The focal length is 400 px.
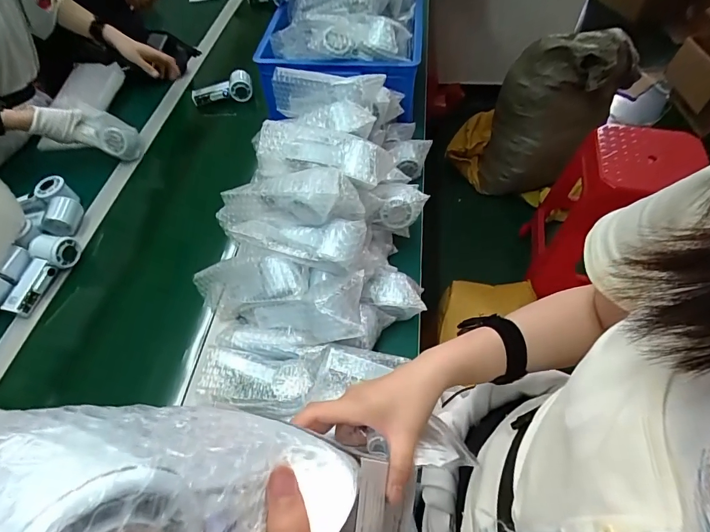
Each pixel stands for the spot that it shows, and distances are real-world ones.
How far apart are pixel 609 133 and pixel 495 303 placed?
2.024 feet

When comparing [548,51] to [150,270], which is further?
[548,51]

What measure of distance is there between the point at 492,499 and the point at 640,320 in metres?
0.243

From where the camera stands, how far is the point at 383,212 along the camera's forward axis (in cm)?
64.5

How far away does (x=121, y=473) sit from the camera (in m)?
0.116

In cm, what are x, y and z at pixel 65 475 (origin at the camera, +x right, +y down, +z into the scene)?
(-8.2, 5.9, 11.1)

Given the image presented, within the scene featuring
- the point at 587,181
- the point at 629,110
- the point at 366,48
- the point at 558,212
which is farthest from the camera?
the point at 629,110

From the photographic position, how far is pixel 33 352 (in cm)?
76.1

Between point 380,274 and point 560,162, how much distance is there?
1388 mm

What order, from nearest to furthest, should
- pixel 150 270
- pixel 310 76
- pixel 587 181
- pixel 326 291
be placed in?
pixel 326 291
pixel 310 76
pixel 150 270
pixel 587 181

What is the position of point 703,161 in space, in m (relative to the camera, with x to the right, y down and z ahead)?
(0.918, -0.277, 1.077)

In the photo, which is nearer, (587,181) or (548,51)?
(587,181)

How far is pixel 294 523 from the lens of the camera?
0.521 ft

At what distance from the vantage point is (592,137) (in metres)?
1.179

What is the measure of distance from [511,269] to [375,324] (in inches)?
61.81

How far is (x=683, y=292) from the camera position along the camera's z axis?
0.586ft

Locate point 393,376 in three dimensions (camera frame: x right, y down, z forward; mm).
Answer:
(33, 96, 348)

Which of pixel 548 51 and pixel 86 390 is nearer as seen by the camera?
pixel 86 390

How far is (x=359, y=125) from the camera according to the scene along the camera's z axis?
618mm

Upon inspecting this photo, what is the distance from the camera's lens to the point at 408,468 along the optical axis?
0.304 metres

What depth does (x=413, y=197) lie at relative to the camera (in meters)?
0.632

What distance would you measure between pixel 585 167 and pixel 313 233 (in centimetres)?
91.7

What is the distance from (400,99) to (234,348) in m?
0.554
